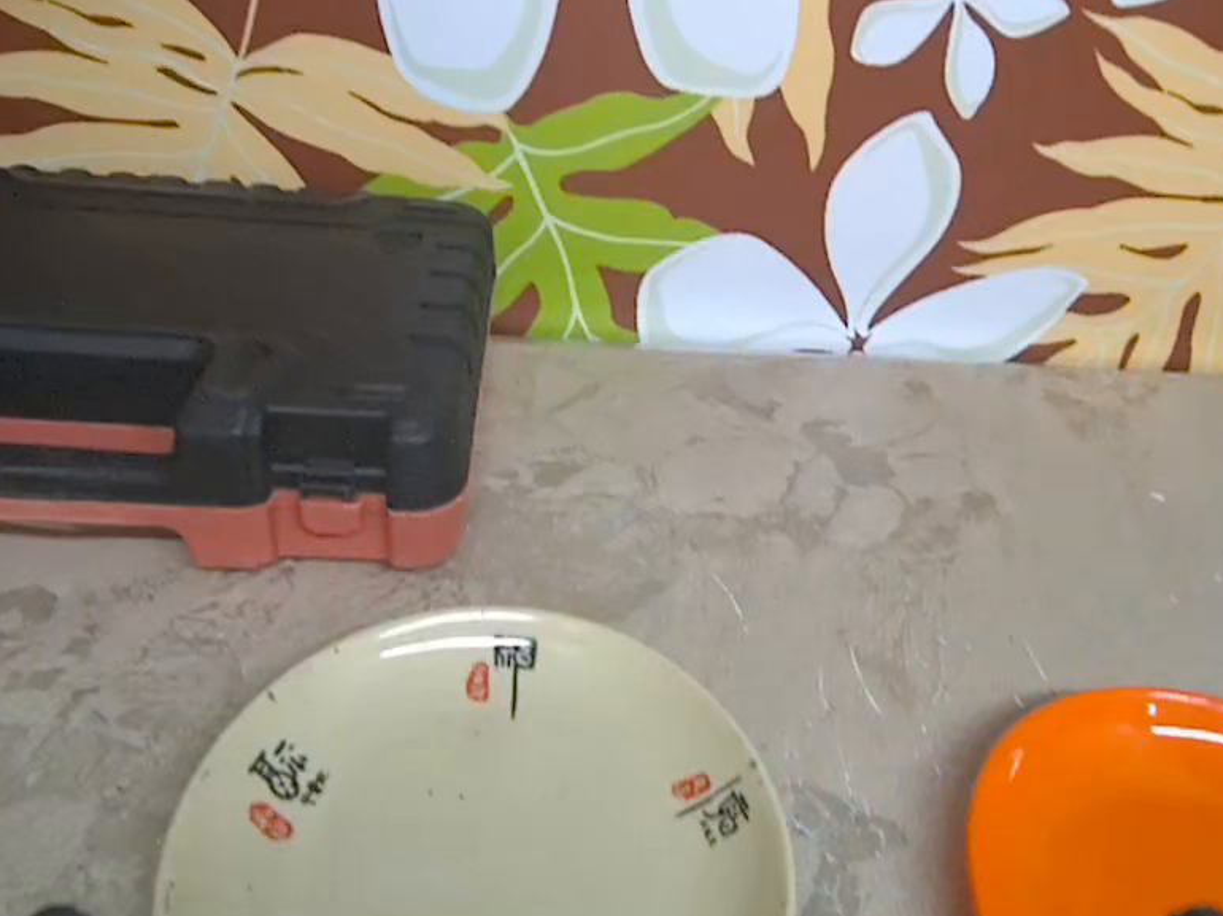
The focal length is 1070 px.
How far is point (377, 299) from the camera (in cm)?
40.1
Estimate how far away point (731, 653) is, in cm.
34.7
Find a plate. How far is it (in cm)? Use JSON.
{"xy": [480, 840], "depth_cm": 28.1}
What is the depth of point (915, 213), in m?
0.53
